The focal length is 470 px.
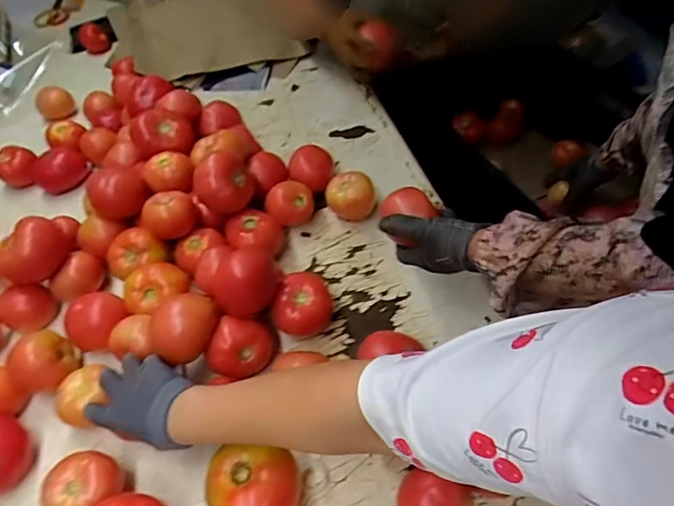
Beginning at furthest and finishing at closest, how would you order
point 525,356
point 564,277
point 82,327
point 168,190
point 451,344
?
point 168,190 → point 82,327 → point 564,277 → point 451,344 → point 525,356

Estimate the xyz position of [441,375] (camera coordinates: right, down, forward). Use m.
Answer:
(0.067, 0.079, 0.304)

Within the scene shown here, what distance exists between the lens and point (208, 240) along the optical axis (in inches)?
27.77

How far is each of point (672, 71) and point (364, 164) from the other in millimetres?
504

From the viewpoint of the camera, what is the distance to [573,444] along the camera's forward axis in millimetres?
216

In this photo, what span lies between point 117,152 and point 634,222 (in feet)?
2.61

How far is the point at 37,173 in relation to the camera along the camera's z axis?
2.893ft

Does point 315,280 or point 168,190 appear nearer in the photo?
point 315,280

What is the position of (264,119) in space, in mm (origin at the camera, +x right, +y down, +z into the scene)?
(-157, -288, 1013)

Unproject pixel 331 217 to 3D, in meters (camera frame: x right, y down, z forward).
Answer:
(-0.010, -0.059, 0.790)

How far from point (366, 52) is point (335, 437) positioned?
28.78 inches

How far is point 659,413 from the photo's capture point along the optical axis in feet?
0.61

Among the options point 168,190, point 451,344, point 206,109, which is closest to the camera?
point 451,344

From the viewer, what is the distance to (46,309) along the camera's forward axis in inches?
27.27

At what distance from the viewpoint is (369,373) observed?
34.7 centimetres

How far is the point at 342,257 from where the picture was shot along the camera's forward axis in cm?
74.5

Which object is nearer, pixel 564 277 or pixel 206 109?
pixel 564 277

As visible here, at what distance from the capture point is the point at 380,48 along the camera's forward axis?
87.1 centimetres

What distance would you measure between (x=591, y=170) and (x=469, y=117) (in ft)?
1.07

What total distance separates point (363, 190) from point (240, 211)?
19.5 cm

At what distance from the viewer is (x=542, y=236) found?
461 mm

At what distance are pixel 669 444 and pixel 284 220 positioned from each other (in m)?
0.63

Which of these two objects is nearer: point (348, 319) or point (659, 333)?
point (659, 333)
